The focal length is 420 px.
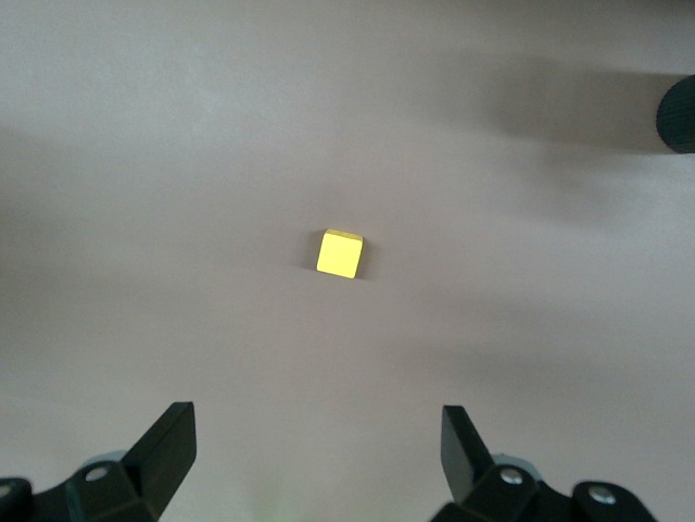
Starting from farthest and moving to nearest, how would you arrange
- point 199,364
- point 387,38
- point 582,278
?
point 199,364
point 582,278
point 387,38

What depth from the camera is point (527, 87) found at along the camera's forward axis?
52.4 centimetres

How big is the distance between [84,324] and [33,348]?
3.61 inches

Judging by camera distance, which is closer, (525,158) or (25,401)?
(525,158)

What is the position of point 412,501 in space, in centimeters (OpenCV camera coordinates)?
(9.6, 37.1, 64.8)

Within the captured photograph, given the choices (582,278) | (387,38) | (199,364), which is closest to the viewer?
(387,38)

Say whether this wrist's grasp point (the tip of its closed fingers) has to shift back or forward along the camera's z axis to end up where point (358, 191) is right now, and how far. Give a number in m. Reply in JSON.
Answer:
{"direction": "forward", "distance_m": 0.395}

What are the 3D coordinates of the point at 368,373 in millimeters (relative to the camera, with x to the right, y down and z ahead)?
(27, 160, 608)

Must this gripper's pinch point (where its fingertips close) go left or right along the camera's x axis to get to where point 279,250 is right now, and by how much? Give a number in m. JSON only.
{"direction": "left", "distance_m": 0.086}

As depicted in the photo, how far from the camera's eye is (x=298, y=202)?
56.4cm

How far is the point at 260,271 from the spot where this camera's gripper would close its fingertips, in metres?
0.44

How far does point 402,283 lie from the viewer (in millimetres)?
581

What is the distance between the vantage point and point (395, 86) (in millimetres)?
530

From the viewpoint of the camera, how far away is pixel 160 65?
0.53m

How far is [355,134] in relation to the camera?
0.54 meters

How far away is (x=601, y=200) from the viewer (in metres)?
0.55

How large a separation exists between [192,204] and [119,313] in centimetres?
19.6

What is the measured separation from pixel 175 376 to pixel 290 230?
28.2cm

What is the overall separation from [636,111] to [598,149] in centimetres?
6.3

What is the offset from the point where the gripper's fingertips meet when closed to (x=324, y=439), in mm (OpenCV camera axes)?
(-29, 207, 468)

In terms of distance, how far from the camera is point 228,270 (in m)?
0.58

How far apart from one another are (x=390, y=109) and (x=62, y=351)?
0.59m

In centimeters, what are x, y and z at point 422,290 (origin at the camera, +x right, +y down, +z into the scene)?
(10.0, 3.9, 58.2)

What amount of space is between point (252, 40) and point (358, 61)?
136 mm

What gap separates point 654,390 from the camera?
0.60 metres

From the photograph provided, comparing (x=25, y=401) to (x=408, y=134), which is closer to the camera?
(x=408, y=134)

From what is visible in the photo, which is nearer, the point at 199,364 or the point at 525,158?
the point at 525,158
